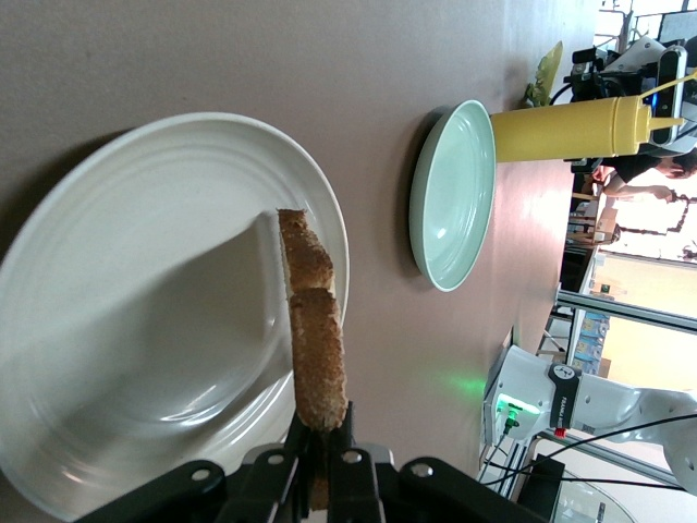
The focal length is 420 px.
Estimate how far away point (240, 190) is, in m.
0.226
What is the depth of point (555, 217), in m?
1.164
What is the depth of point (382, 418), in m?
0.448
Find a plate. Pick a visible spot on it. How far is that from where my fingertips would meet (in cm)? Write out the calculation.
Where the fingertips would meet: pixel (325, 425), depth: about 16.4 cm
Plate: pixel (451, 202), depth: about 48.0 cm
Forward = object depth - fingertip depth = 48.0 - 16.4 = 31.6 cm
Right of the fingertips: about 12.3 cm
Down from the fingertips: about -13.5 cm
Straight-line distance = sqrt(forward^2 + right^2 + down^2) = sqrt(31.6^2 + 12.3^2 + (-13.5)^2) = 36.5 cm
